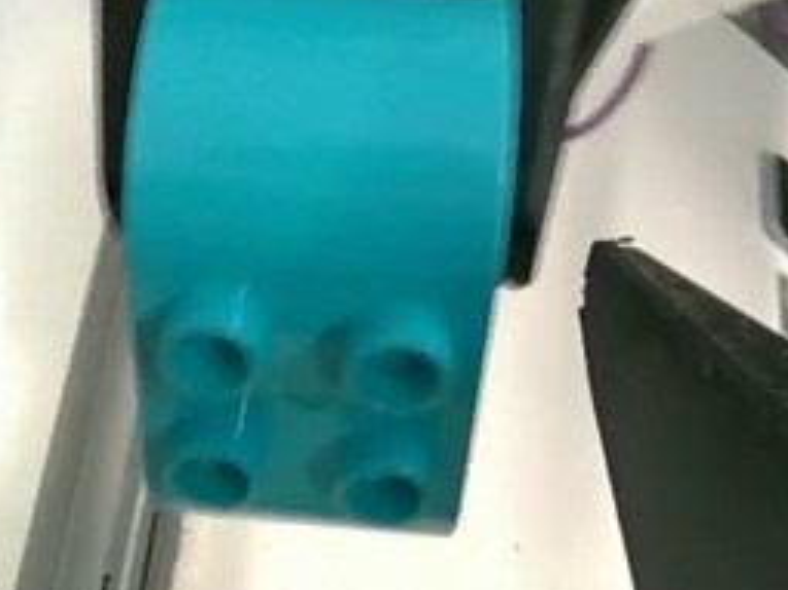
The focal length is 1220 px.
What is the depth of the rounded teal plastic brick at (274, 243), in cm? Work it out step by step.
True size ≈ 3.3 cm
Edge pixels: (126, 235), (505, 256)
Size in the image = sqrt((505 - 126)^2 + (256 - 235)^2) = 380 px
Depth = focal length * true size / size in the image = 1220 * 3.3 / 380 = 10.6 cm
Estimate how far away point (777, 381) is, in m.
0.096
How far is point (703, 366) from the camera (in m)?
0.104
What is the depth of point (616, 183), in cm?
82.0
